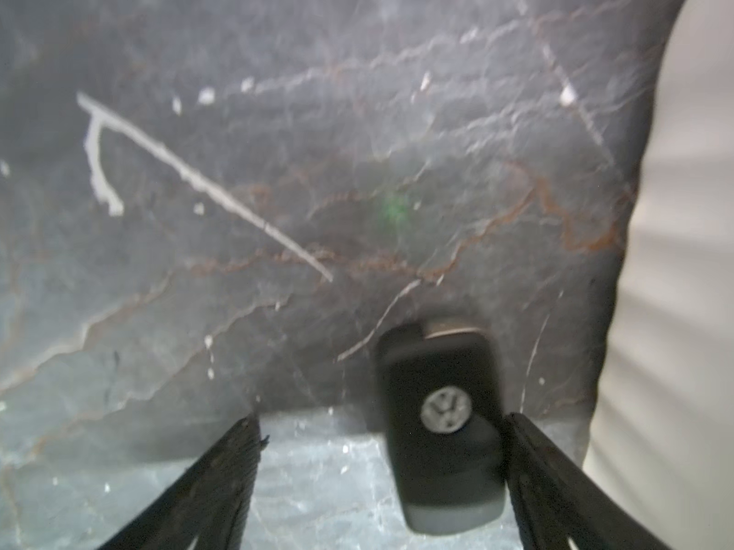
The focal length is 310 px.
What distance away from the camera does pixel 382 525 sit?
113 mm

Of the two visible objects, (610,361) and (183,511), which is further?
(610,361)

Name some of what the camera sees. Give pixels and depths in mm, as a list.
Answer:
- black car key [442, 428]: 84 mm

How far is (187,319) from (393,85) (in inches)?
3.12

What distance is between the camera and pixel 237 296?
0.086 m

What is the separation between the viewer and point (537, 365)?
0.097 m

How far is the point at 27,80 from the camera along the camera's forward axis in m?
0.070

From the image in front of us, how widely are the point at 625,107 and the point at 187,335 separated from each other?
13.1 centimetres

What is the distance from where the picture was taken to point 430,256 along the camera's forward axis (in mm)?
85

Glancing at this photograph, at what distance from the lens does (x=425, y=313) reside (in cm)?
9.0

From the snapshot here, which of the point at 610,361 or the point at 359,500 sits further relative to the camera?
the point at 359,500

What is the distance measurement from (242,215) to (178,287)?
26 mm

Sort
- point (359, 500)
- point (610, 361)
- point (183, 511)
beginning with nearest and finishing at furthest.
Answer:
point (183, 511) < point (610, 361) < point (359, 500)

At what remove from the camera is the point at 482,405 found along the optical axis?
8.2 cm

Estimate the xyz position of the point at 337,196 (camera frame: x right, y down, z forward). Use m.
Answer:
(-0.007, -0.019, 0.080)

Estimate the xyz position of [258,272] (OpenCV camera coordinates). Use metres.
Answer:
(-0.029, -0.001, 0.085)

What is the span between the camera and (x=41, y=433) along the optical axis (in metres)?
0.096

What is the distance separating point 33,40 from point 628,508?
0.172 metres
